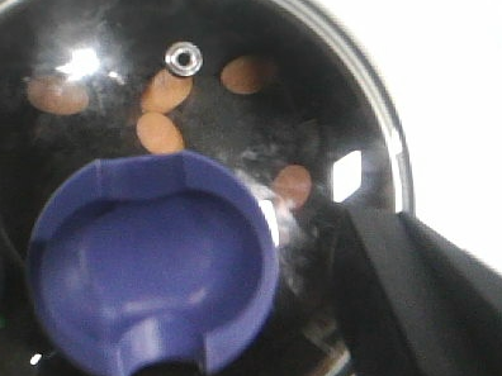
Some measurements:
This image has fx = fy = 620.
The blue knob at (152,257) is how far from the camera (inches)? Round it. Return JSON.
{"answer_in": 6}
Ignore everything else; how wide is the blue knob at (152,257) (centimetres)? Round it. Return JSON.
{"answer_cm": 6}
